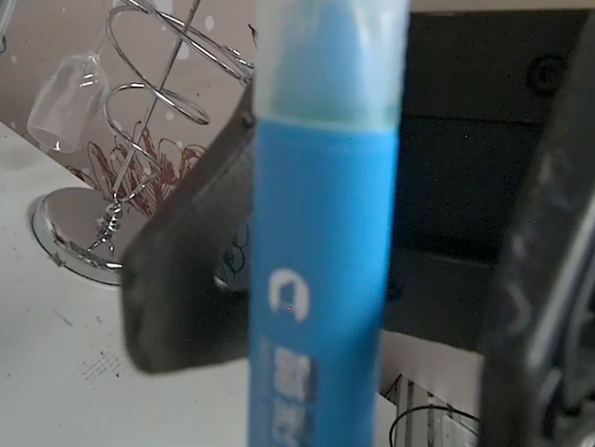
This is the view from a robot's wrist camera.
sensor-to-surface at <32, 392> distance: 17.1 inches.
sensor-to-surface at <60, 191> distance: 25.3 inches.
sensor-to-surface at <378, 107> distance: 2.1 inches.
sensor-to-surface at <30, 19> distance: 30.4 inches.
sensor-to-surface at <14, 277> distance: 20.5 inches.
